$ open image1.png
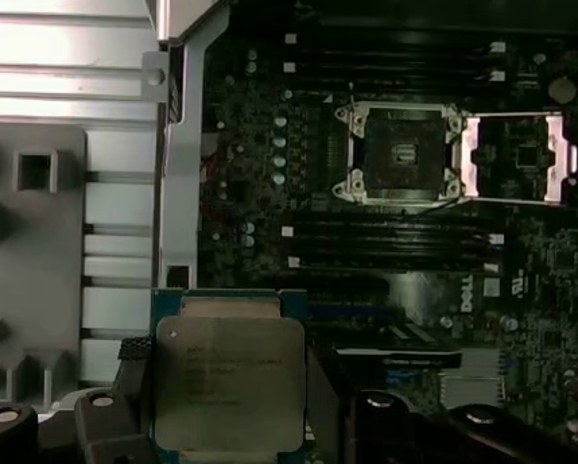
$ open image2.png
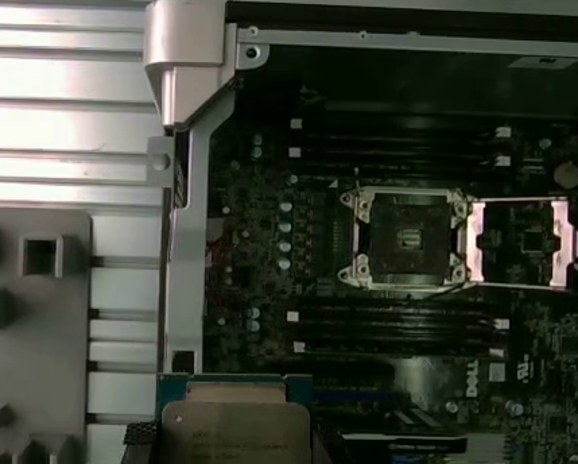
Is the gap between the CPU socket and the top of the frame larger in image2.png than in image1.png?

yes

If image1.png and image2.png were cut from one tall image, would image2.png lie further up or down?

up

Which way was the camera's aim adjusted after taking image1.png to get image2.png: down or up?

up

